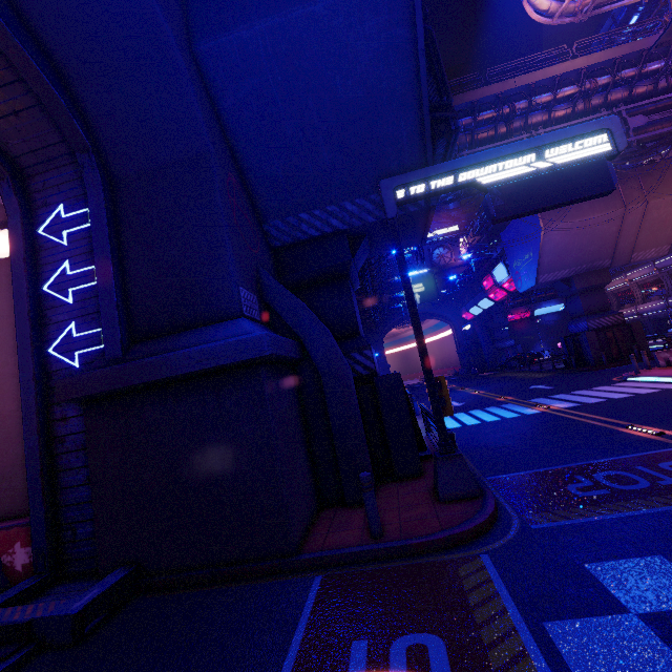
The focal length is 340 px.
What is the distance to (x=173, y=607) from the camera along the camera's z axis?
211 inches

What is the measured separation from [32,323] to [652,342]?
52.3 meters

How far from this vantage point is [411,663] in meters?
3.47

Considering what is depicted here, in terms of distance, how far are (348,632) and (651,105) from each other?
32846 millimetres

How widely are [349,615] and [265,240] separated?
877 centimetres

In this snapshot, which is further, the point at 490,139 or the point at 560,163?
the point at 490,139

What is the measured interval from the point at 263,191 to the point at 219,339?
500 cm

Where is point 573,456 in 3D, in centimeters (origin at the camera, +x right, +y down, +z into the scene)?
(593, 300, 838)

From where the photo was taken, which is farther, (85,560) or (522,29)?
(522,29)

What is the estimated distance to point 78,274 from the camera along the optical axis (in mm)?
7586

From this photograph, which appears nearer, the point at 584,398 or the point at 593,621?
the point at 593,621

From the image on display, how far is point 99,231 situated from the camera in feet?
24.1

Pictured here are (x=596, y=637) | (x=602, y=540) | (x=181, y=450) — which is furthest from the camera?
(x=181, y=450)

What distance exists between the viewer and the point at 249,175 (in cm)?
911

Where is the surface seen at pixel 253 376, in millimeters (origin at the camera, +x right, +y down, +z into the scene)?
(-1546, 758, 6301)

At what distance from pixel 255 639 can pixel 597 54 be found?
31516 millimetres

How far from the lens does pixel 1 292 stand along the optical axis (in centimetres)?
847

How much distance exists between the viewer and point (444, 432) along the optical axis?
7250 mm

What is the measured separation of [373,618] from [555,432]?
9.40m

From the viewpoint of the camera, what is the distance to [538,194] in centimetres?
741

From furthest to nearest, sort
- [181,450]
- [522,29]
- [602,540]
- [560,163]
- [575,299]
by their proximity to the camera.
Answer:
[522,29] → [575,299] → [560,163] → [181,450] → [602,540]

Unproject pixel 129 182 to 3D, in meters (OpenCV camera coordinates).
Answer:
(-4.73, -3.52, 7.70)

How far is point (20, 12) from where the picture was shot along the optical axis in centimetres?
628
